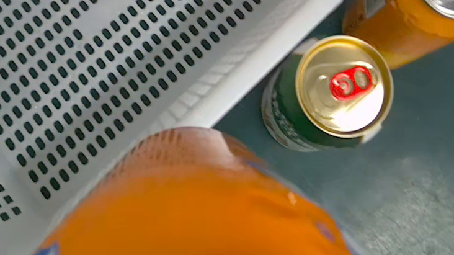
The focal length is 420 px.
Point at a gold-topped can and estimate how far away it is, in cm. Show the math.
Pixel: (327, 93)
Endpoints: (321, 40), (332, 147)
Size in the image = √((332 - 321)² + (147 - 40)²) = 108 px
Physical size ≈ 5.8 cm
Distance from the camera = focal length · physical size / size in the image = 420 · 5.8 / 108 = 22.6 cm
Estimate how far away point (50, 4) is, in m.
0.360
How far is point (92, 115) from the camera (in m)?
0.342
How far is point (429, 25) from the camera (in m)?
0.247
